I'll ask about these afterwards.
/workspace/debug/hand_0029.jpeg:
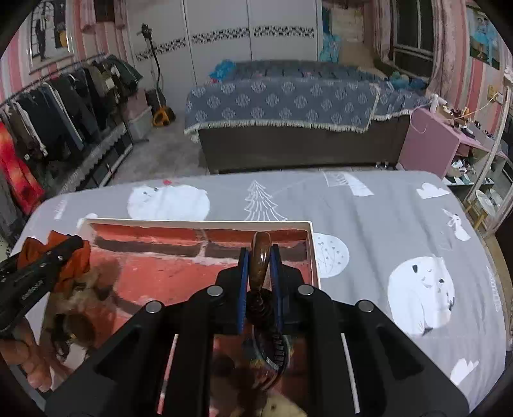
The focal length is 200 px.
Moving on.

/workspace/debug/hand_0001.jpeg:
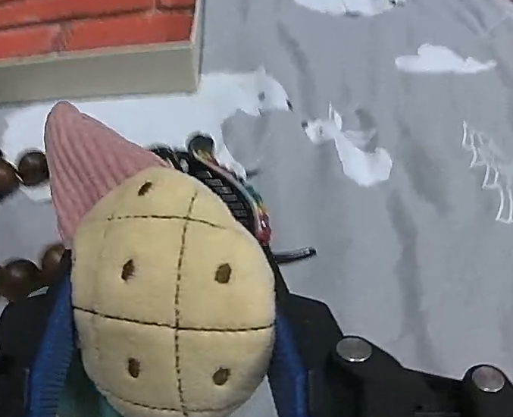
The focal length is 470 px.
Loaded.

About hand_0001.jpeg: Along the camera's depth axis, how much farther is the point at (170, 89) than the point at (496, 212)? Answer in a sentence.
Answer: The depth of the point at (170, 89) minus the depth of the point at (496, 212) comes out to 0.08 metres.
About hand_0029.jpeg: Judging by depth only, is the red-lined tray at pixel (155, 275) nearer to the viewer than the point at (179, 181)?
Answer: yes
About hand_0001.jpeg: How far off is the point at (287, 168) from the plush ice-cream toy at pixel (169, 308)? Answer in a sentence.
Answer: Between the plush ice-cream toy at pixel (169, 308) and the point at (287, 168), the distance is 0.15 metres.
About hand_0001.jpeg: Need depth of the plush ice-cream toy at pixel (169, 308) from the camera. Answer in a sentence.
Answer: As far as I can tell, the plush ice-cream toy at pixel (169, 308) is 0.09 metres from the camera.
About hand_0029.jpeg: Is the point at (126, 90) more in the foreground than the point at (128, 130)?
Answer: yes
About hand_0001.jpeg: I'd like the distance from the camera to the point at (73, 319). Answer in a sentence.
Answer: From where the picture was taken, the point at (73, 319) is about 0.10 metres away.
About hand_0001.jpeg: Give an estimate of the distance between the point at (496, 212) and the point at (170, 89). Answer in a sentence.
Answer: Between the point at (496, 212) and the point at (170, 89), the distance is 0.21 metres.
